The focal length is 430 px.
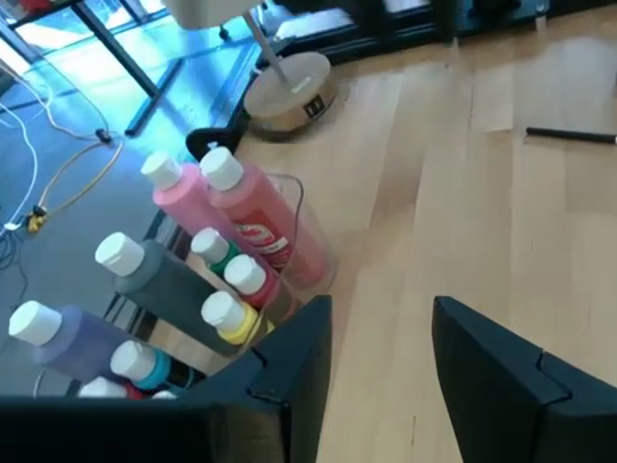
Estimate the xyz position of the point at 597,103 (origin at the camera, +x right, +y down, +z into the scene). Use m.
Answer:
(0.293, -0.130, 0.415)

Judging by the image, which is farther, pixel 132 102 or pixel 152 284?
pixel 132 102

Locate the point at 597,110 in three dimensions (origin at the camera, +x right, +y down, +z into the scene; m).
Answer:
(0.290, -0.122, 0.410)

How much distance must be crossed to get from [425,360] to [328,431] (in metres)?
0.098

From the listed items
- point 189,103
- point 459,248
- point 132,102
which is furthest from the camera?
point 132,102

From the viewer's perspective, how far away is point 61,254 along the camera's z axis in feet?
7.619

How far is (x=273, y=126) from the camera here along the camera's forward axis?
0.616m

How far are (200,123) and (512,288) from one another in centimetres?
241.0

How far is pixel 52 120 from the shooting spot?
11.530 ft

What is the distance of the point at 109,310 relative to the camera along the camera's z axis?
6.197 feet

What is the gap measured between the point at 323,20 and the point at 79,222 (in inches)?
84.78

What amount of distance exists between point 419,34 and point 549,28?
0.166 meters

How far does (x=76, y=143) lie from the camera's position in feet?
10.100

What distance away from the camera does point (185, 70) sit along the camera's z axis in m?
3.054

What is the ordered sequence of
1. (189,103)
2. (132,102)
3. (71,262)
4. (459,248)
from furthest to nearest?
1. (132,102)
2. (189,103)
3. (71,262)
4. (459,248)

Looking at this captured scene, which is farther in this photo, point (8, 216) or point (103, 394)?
point (8, 216)

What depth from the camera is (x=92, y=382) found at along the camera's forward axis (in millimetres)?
348

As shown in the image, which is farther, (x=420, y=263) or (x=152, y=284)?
(x=420, y=263)

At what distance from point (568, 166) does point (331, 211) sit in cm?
24.5

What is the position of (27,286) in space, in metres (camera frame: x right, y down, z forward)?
(-1.421, 0.279, 2.281)

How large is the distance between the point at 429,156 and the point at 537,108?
0.406 ft

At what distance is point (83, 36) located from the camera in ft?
12.796

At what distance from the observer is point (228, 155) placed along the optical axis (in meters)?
0.339
